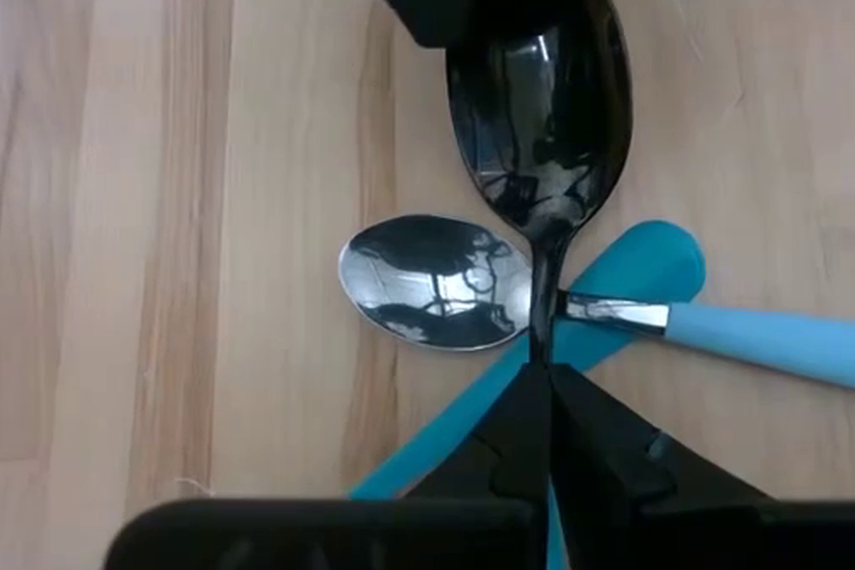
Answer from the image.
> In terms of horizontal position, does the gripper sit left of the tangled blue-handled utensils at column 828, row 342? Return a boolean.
True
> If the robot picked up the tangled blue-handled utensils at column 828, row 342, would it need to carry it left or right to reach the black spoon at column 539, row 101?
left
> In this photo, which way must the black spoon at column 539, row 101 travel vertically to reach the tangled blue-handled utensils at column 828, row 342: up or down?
down
